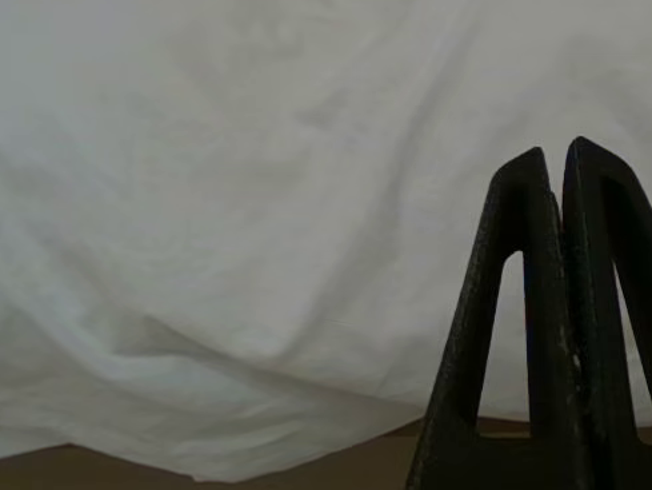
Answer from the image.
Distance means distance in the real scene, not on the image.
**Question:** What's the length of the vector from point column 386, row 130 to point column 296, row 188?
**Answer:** 53 millimeters

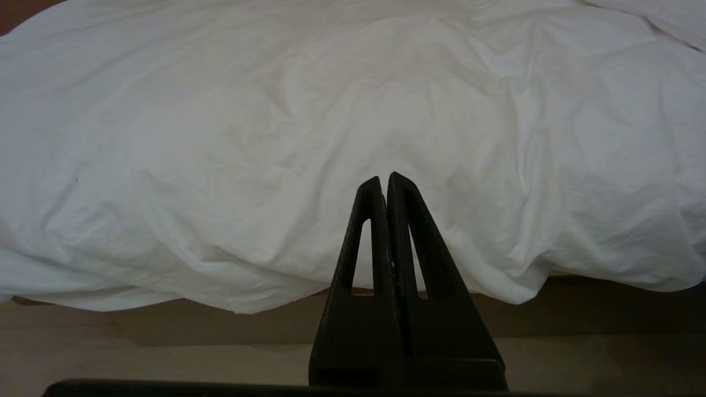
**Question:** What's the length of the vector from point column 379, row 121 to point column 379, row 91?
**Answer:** 50 millimeters

